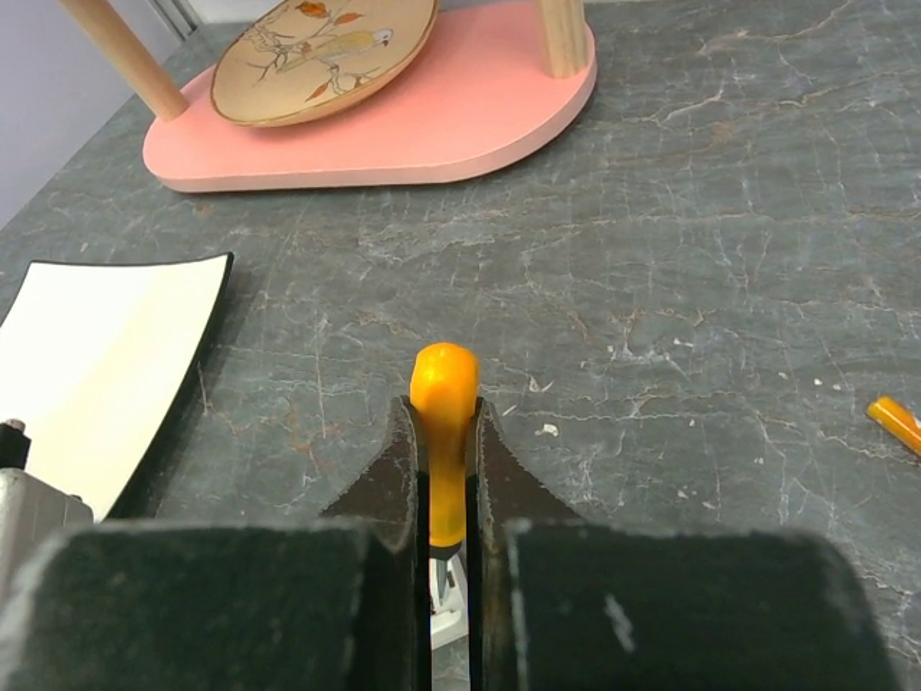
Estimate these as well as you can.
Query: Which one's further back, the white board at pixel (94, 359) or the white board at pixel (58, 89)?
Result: The white board at pixel (58, 89)
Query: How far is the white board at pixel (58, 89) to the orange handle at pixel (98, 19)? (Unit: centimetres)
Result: 26.2 cm
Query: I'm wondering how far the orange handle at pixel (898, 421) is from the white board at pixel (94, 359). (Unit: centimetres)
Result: 45.3 cm
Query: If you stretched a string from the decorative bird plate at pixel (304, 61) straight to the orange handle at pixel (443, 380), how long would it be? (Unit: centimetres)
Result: 42.4 cm
